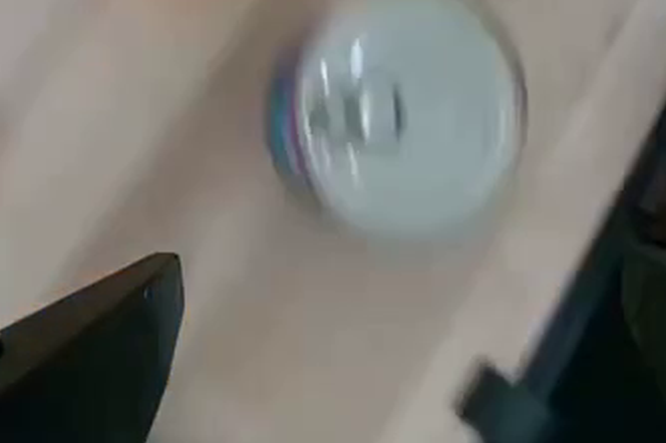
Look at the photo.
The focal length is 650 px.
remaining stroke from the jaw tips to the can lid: 3 inches
